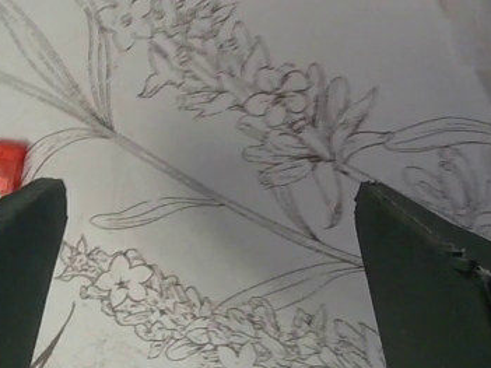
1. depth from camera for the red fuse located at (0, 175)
0.198 metres
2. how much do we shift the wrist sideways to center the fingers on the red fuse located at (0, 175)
0.073 metres to the left
